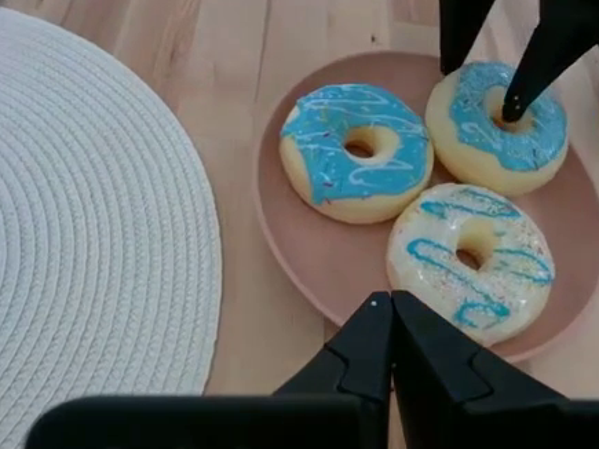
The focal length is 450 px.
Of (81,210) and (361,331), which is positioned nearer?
(361,331)

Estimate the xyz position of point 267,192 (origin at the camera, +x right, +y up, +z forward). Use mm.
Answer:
(-15, 16, 226)

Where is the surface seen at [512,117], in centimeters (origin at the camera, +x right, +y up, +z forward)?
(11.4, 5.7, 22.8)

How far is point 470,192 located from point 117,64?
21.6 cm

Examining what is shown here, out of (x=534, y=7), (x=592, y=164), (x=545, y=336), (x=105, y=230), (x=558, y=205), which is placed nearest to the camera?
(x=545, y=336)

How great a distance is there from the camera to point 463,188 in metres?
0.22

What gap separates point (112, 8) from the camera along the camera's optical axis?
0.30 metres

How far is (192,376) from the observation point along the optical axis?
19.6 centimetres

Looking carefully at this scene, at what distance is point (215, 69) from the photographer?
11.34 inches

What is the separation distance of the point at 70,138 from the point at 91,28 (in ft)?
0.29

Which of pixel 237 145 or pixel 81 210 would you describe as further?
pixel 237 145

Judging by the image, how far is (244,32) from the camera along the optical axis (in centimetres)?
30.8

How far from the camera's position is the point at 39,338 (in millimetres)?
199

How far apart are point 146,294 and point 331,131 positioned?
0.388 feet

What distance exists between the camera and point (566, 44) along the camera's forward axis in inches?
7.75

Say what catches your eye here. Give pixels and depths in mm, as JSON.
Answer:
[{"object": "pink plate", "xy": [591, 260], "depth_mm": 226}]

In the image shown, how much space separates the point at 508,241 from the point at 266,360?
127 mm

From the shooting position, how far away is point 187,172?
246 millimetres
